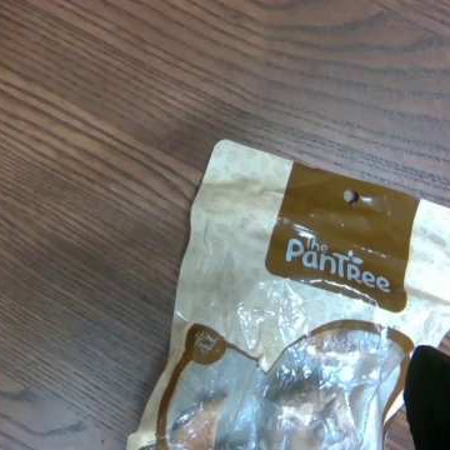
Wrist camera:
1. How far is the tan snack bag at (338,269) beyond where the jaws currently end, along the gripper axis?
A) 0.141 m B) 0.098 m
B
2. distance left right from fingers to the tan snack bag?
A) left by 0.075 m B) right by 0.075 m
B
